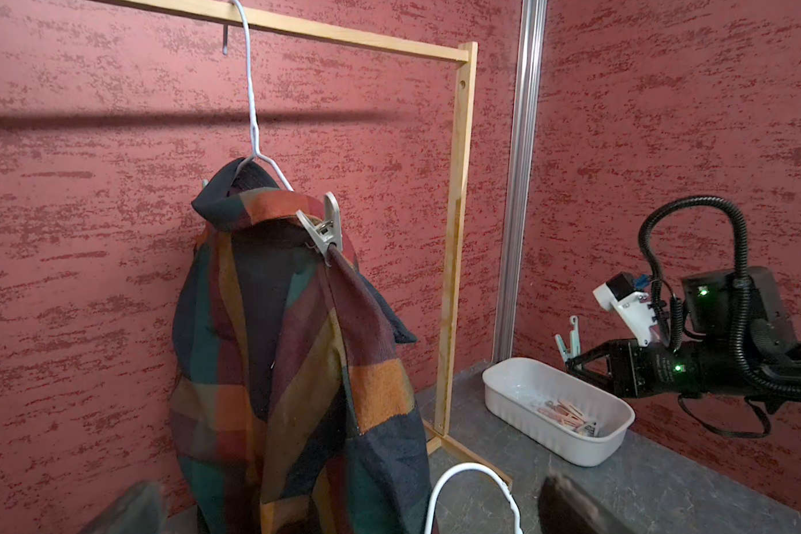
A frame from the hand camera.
<question>Estimate how much forward motion is left before the fingertips draw level with the plaid long-sleeve shirt located at (295, 419). Roughly is fine. Reply in plain English.</question>
<answer>For the fingertips to be even with the plaid long-sleeve shirt located at (295, 419), the arm must advance 131 millimetres.</answer>
<question>Based on this wrist cam shot, is the plaid long-sleeve shirt located at (295, 419) left of where the TCP is now?</question>
<answer>yes</answer>
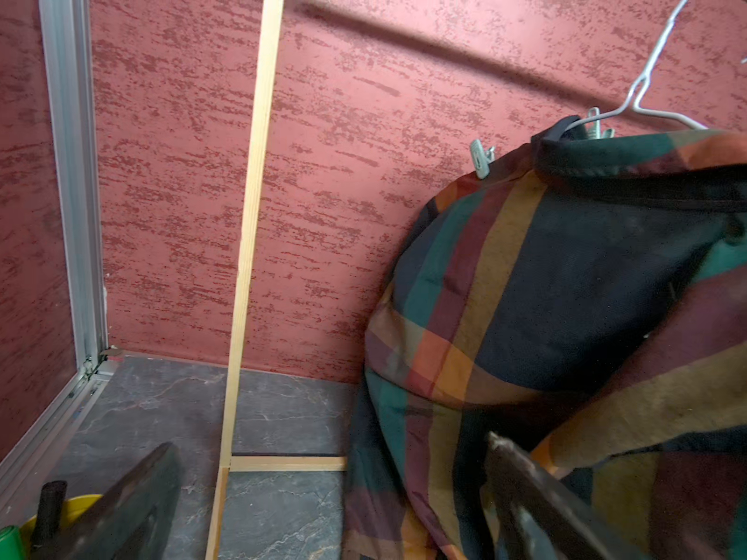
<question>Estimate how much forward motion is left before the fingertips draw level with the whitish clothespin located at (482, 158). Roughly is fine. Reply in plain English.</question>
<answer>For the fingertips to be even with the whitish clothespin located at (482, 158), the arm must advance 328 millimetres.</answer>
<question>Based on this wrist cam shot, is the whitish clothespin located at (482, 158) left of where the TCP is now?</question>
<answer>no</answer>
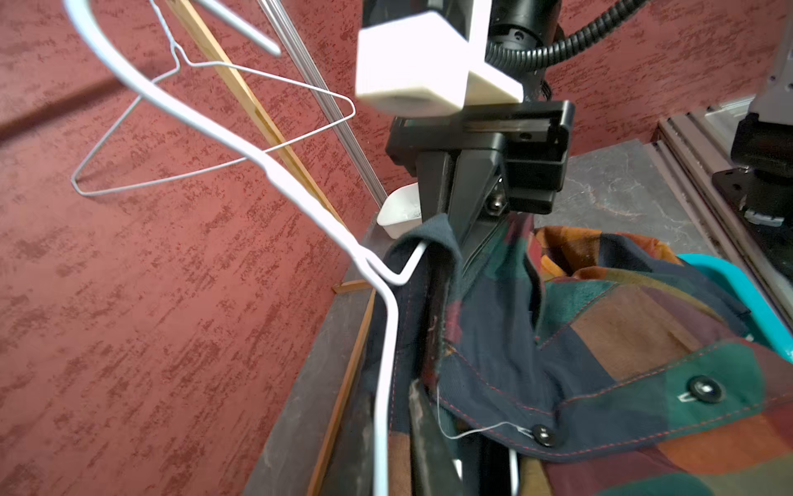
<question>Estimate how much forward motion is left before the fingertips draw level with the black button located at (706, 389). Roughly is fine. Reply in plain English.</question>
<answer>For the fingertips to be even with the black button located at (706, 389), the arm must advance 32 millimetres.</answer>
<question>Based on this wrist cam shot, is the black button located at (706, 389) left of where the TCP is now?</question>
<answer>no</answer>
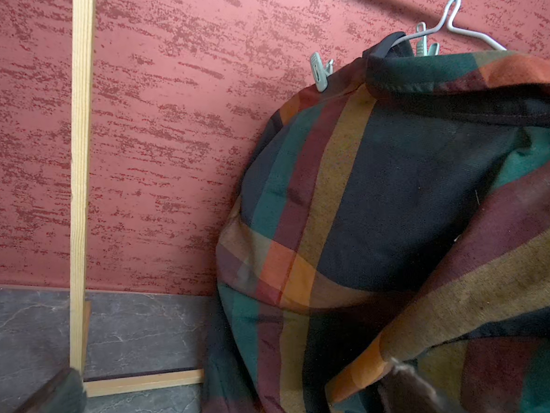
<question>Estimate how much forward motion is left before the fingertips draw level with the whitish clothespin located at (321, 71). Roughly is fine. Reply in plain English.</question>
<answer>For the fingertips to be even with the whitish clothespin located at (321, 71), the arm must advance 338 millimetres.</answer>
<question>Based on this wrist cam shot, is the whitish clothespin located at (321, 71) left of where the TCP is now?</question>
<answer>no</answer>
